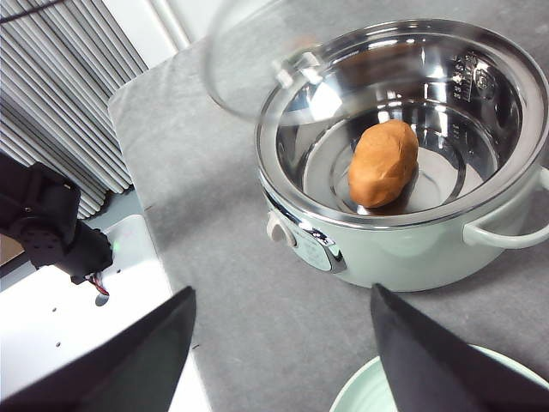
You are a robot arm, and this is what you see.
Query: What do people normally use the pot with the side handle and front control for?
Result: It is normally used for heating and cooking food.
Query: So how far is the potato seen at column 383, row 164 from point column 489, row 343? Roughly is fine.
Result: Around 18 centimeters.
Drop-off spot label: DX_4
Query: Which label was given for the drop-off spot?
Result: The label is DX_4.
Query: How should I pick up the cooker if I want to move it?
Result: Hold its side handles, keeping it level.
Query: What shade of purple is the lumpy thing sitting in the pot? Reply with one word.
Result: Orange
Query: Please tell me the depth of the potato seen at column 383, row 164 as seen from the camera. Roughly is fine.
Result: Around 34 centimeters.
